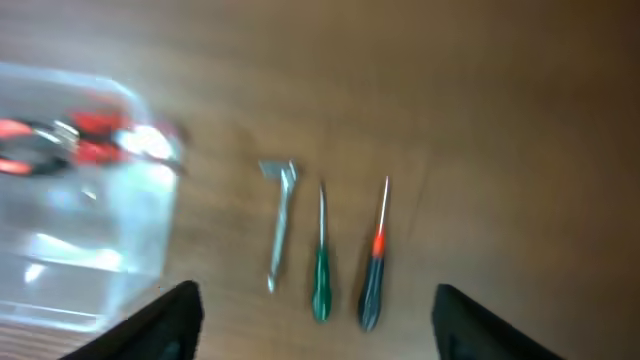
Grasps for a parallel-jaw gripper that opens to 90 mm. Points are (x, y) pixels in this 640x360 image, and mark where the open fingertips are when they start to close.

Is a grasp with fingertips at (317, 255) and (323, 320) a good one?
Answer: No

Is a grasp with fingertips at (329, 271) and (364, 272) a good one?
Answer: No

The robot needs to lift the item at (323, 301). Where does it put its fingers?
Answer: [[303, 277], [340, 276]]

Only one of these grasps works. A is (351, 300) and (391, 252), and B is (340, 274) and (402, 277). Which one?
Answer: B

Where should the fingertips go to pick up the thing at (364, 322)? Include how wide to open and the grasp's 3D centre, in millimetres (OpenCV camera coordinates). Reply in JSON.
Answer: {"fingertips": [[353, 274], [391, 277]], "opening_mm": 37, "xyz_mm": [56, 97, 325]}

